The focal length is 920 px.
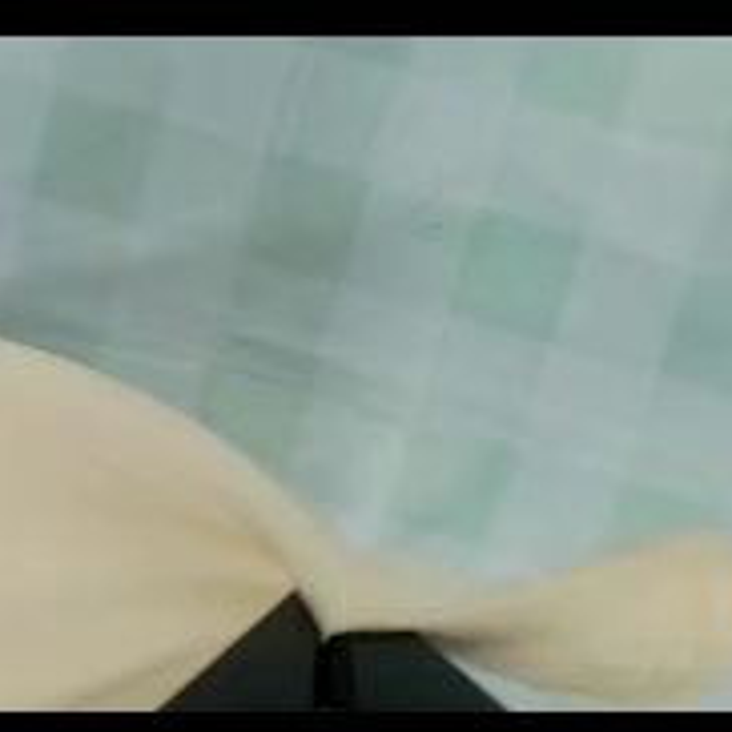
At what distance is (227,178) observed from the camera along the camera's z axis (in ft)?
1.103

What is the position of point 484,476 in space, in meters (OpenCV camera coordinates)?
(0.044, 0.041, 0.343)

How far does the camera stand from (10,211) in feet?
1.100

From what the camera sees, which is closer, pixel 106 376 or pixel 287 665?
pixel 287 665

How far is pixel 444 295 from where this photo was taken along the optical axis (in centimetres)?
33.9

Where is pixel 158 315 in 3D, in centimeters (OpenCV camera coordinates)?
(-7.6, -1.9, 33.8)

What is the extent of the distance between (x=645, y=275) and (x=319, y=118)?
130mm

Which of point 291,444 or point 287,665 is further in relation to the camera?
point 291,444

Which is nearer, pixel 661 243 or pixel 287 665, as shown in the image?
pixel 287 665

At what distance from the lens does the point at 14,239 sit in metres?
0.336

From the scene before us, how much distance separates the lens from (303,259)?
33.8 centimetres

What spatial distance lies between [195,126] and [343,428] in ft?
0.399

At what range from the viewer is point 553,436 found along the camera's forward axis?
34.2 cm

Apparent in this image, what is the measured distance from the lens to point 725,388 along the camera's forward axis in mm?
343

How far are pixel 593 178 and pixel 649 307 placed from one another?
50 mm

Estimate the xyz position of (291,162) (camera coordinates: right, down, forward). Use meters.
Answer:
(-0.027, -0.073, 0.337)

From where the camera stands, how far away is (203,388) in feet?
1.114

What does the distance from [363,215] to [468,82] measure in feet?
0.193

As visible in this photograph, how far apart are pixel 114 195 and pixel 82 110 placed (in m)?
0.032

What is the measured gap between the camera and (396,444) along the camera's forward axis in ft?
1.120

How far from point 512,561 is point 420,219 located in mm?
131
